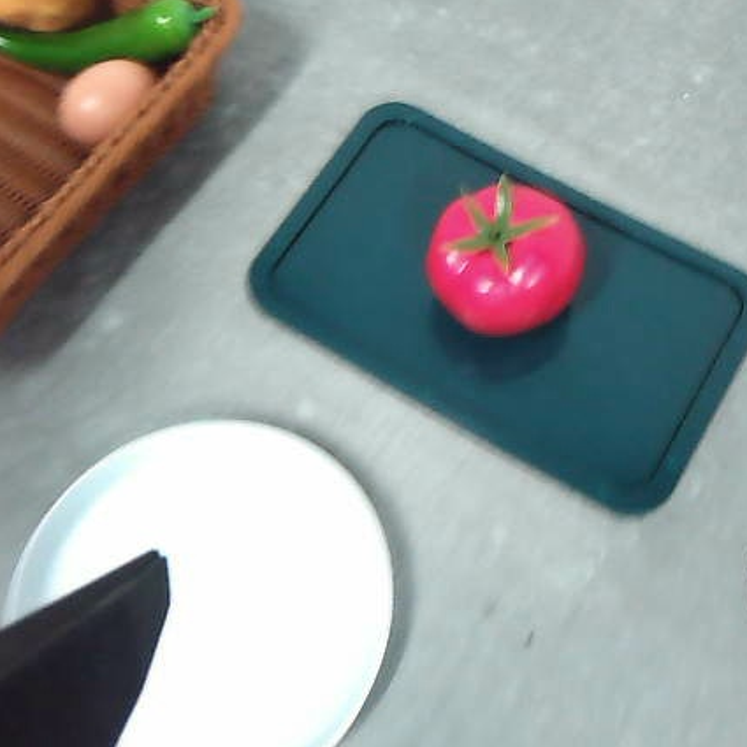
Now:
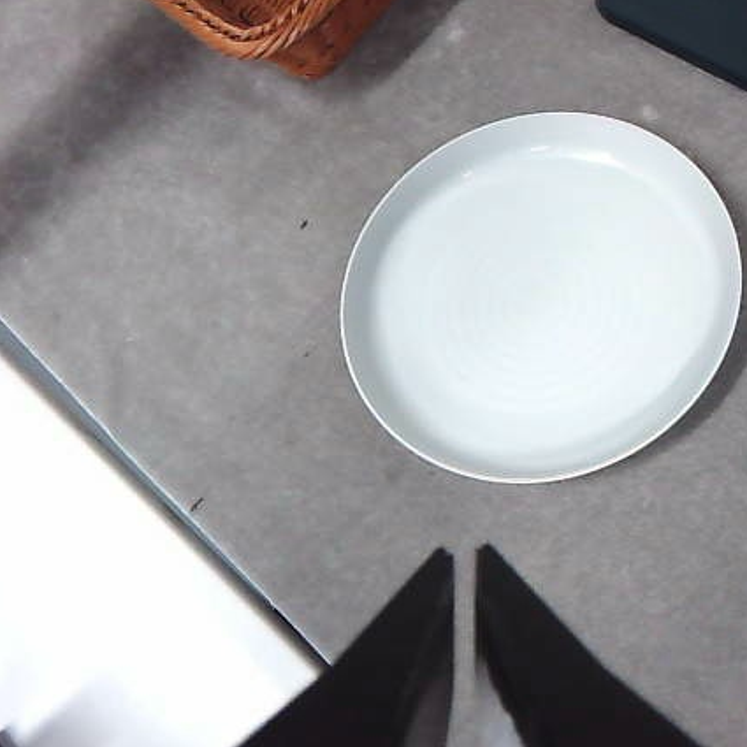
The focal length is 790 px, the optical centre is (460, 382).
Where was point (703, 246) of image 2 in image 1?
[360, 547]
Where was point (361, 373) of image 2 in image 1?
hidden
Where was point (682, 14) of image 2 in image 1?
[328, 315]
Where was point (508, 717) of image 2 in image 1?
on the gripper
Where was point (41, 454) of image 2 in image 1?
out of view
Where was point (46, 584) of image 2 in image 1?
out of view
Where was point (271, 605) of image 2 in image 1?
out of view
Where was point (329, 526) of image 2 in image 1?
out of view
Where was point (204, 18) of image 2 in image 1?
out of view
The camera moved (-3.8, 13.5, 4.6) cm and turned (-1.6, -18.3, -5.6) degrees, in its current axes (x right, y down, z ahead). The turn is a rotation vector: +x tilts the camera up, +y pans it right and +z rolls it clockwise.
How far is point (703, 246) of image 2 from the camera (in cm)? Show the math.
Match in image 1: (360, 547)
Lens distortion: small
With the camera's turn undone = (360, 547) rotated by (1.6, 18.3, 5.6) degrees = (599, 527)
Parallax in y = 527 − 246 = 281 px
Pixels from centre = 527 − 382 = 145 px
Depth = (focal length × move down − pixels from centre × move ahead) / parallax = (790 × 13.5 − 145 × 4.6) / 281 = (10665 − 667) / 281 = 9998 / 281 = 35.6 cm
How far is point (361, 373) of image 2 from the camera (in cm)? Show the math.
Match in image 1: hidden, so can't triangulate
Depth ≈ 37.4 cm
